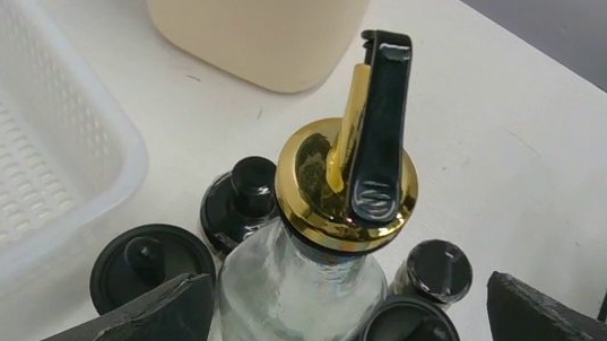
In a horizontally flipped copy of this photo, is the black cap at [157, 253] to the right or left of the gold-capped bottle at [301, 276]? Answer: Right
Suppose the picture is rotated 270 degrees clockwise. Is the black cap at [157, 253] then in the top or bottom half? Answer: Bottom
